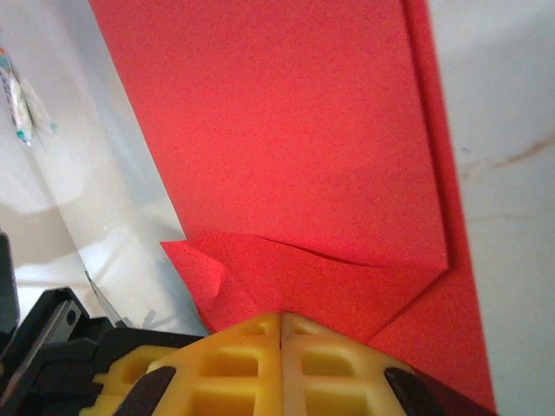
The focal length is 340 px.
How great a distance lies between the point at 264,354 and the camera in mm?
69

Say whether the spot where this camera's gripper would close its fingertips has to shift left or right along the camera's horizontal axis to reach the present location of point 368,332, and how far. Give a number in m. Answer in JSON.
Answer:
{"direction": "right", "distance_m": 0.018}

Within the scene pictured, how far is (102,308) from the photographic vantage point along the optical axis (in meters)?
0.67

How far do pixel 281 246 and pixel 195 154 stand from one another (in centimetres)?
3.8

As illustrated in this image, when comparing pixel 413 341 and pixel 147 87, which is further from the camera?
pixel 147 87

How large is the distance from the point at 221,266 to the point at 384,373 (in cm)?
6.2

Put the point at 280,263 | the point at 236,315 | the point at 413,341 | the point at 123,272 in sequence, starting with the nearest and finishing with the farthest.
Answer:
1. the point at 413,341
2. the point at 280,263
3. the point at 236,315
4. the point at 123,272

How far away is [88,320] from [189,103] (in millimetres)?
120

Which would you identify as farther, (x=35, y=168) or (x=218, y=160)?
(x=35, y=168)

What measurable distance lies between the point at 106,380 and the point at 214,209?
0.07 m

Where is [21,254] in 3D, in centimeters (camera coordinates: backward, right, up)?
(-57.3, -43.3, -7.9)

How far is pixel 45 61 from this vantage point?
21.0 cm

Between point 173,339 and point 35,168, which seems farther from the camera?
point 35,168

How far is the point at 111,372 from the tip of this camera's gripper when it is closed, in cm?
6.3

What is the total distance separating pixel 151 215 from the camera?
0.533 feet

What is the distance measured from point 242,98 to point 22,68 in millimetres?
312

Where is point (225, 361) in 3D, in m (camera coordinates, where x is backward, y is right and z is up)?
(-0.073, -0.011, -0.033)

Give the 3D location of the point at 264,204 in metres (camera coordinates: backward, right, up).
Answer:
(-0.082, -0.003, 0.001)

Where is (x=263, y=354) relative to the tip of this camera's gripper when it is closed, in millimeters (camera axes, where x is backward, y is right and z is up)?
(25, -4, 4)

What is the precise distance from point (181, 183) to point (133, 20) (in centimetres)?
4.9

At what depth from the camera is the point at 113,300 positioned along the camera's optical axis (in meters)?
0.47

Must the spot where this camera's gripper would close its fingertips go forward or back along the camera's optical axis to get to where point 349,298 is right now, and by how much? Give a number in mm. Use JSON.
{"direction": "back", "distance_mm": 24}

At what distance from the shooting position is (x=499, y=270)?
0.147ft

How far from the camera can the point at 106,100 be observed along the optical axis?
5.79 inches

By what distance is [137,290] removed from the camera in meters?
0.28

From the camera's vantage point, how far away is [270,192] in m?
0.08

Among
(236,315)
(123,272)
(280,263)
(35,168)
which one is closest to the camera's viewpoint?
(280,263)
